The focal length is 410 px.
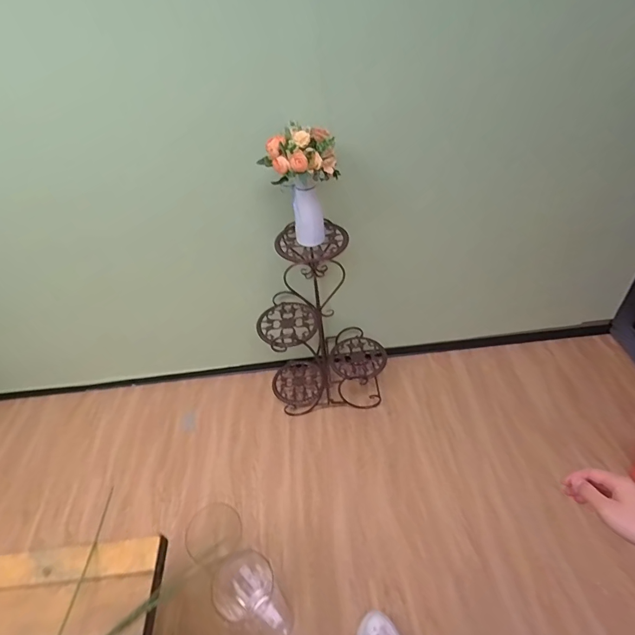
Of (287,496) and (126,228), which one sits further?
(126,228)

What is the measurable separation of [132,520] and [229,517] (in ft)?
1.627

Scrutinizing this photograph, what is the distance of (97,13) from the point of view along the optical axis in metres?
1.217

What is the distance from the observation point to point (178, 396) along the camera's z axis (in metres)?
1.798

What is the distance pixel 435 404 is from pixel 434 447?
0.177 metres

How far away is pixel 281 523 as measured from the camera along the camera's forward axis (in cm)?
137.0

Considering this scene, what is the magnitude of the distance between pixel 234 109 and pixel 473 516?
1.534 metres

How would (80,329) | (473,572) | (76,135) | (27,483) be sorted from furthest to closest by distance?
(80,329)
(27,483)
(76,135)
(473,572)

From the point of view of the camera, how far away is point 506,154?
122.9 cm

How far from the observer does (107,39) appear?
1240 mm

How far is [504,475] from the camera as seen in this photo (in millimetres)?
1376

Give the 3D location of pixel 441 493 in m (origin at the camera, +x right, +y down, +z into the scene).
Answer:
(0.418, 0.593, 1.375)

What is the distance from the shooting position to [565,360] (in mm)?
1603

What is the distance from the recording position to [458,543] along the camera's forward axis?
1.271m

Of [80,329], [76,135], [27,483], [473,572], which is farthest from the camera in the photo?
[80,329]

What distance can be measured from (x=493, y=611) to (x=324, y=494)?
1.941 ft

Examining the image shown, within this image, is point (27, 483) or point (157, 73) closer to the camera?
point (157, 73)

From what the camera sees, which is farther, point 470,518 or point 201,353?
point 201,353

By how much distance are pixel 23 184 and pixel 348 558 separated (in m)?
1.713

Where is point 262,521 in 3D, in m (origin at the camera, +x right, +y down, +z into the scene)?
(-0.186, 0.689, 1.376)

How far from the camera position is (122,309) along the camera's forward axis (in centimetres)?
178.4

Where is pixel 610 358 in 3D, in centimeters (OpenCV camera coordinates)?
(112.7, 15.7, 156.5)

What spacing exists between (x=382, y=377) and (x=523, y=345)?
606mm
